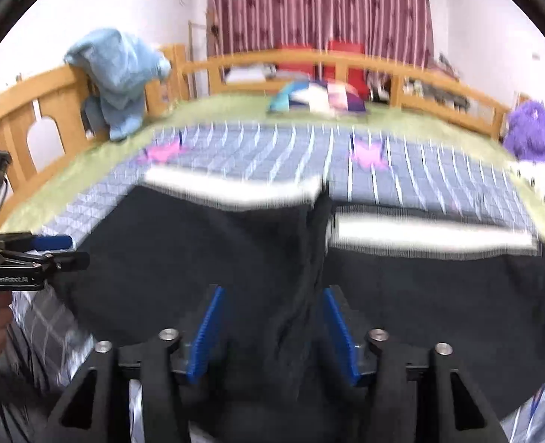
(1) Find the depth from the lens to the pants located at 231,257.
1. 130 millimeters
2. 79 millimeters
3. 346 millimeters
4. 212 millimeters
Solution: 4.
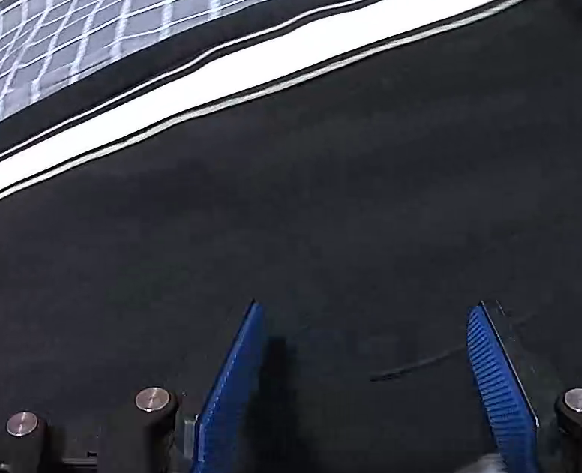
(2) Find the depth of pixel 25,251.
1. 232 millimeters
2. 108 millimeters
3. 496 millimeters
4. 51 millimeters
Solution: 1.
